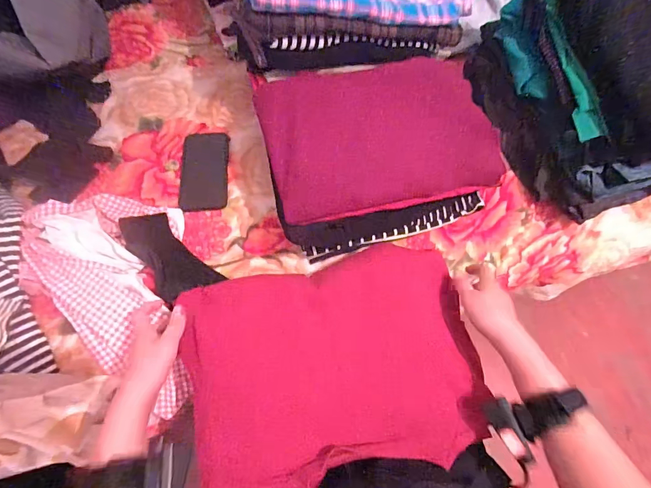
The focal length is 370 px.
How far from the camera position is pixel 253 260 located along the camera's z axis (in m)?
0.589

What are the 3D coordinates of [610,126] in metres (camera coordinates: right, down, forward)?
(0.395, -0.164, 0.506)

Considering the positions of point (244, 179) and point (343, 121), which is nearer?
point (343, 121)

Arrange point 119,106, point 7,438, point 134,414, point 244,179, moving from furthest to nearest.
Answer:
point 119,106 → point 244,179 → point 7,438 → point 134,414

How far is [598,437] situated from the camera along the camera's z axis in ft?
1.138

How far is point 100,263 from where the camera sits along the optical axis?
1.815ft

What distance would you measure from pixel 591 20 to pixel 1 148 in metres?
1.004

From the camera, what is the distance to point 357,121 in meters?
0.550

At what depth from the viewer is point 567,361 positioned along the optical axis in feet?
4.807

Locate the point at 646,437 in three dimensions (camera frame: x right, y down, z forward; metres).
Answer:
(1.119, 0.672, 1.268)

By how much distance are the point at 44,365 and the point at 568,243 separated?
844mm

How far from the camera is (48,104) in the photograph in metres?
0.643

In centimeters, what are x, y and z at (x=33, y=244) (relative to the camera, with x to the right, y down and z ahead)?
(-42.8, 0.1, 55.7)

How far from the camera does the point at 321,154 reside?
0.531m

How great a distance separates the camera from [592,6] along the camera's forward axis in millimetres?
529

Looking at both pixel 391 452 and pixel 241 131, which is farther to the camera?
pixel 241 131

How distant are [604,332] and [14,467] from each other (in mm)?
1778

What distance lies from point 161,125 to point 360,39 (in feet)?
1.349

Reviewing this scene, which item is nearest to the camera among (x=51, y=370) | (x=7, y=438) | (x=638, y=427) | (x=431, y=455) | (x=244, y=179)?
(x=431, y=455)

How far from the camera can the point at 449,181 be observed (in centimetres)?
51.7

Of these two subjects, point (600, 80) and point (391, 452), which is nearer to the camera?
point (391, 452)

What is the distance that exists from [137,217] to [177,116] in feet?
0.859

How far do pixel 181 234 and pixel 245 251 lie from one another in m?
0.109
